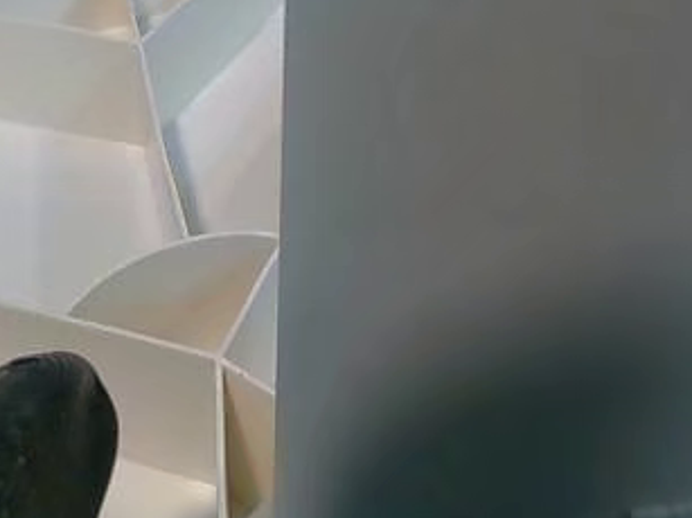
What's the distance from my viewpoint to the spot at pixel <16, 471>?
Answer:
~0.071 meters
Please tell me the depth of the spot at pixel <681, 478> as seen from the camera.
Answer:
~0.064 meters
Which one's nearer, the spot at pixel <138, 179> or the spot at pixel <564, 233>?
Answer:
the spot at pixel <564, 233>
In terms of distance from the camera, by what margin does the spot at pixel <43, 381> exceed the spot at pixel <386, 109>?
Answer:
~0.028 meters
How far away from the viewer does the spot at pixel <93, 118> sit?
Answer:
~0.250 meters
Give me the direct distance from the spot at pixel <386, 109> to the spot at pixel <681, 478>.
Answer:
~0.032 meters
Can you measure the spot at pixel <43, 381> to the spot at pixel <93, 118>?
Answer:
~0.177 meters
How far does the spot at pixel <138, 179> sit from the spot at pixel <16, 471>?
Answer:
~0.176 meters
